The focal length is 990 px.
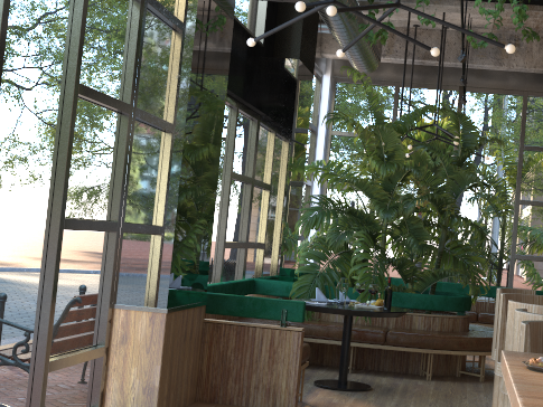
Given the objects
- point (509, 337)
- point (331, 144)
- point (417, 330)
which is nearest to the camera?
point (509, 337)

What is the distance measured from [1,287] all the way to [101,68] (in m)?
1.73

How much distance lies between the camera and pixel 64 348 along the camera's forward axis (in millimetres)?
6397

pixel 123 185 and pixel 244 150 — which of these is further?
pixel 244 150

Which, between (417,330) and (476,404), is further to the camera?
(417,330)

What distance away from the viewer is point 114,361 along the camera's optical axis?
6975 millimetres

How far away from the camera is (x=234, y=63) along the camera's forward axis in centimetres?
932

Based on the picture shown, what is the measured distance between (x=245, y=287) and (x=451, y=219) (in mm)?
2513

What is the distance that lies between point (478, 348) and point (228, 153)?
3.22 m

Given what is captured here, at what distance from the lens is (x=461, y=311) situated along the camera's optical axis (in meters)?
10.6

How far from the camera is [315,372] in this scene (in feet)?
32.7

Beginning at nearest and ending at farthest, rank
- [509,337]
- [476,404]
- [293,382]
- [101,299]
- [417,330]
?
1. [509,337]
2. [101,299]
3. [293,382]
4. [476,404]
5. [417,330]

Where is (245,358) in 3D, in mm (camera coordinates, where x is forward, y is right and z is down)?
(7824, -190, 1204)

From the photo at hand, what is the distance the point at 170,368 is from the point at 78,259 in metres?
1.15

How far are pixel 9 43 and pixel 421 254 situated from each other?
607cm

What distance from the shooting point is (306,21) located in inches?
438

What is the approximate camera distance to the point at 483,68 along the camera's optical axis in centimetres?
1408

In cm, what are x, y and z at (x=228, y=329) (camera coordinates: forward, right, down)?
(786, -32, 98)

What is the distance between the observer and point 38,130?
574 centimetres

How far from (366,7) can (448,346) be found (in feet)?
16.4

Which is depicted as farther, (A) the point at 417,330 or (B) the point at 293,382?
(A) the point at 417,330

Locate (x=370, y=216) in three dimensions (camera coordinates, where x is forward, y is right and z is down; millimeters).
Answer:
(11403, 1137, 148)

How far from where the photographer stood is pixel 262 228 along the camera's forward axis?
10902 millimetres
